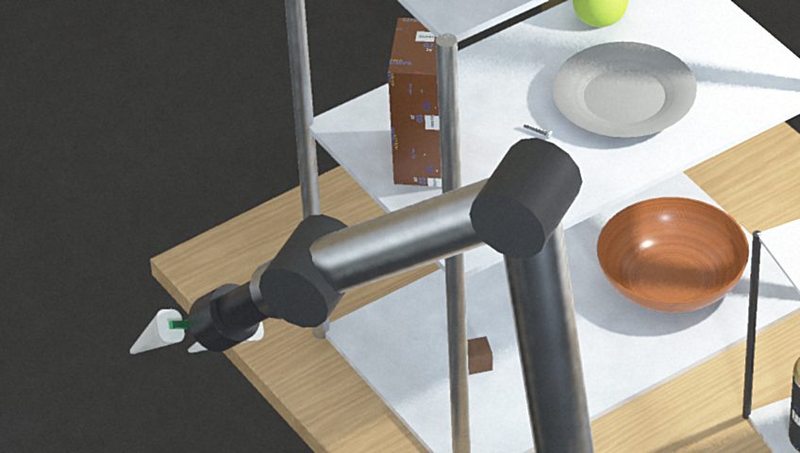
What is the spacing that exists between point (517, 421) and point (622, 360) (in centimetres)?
15.1

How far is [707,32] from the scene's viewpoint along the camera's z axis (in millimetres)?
3406

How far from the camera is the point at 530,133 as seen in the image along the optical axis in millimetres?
3297

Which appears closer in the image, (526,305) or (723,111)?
(526,305)

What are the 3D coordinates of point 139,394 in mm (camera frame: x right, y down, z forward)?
(-395, 253, 4647)

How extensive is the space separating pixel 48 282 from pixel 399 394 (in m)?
1.472

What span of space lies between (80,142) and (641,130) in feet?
6.396

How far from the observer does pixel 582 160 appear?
10.706 ft

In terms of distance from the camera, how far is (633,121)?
3.299m

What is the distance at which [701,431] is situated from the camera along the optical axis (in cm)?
341.9

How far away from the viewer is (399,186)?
127.78 inches

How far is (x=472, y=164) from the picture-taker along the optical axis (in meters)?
3.266

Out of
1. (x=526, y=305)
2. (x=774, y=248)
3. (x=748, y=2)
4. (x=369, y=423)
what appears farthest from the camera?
(x=748, y=2)

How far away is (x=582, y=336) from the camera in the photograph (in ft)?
11.547

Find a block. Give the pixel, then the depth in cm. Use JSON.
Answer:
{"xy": [479, 356], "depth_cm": 346.5}

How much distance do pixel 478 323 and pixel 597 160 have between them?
35.3cm

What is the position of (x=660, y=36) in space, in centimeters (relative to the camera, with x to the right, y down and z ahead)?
(28.9, -21.1, 340.4)

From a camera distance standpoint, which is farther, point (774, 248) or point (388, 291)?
point (388, 291)

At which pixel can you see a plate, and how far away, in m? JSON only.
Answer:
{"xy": [625, 89], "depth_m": 3.337}
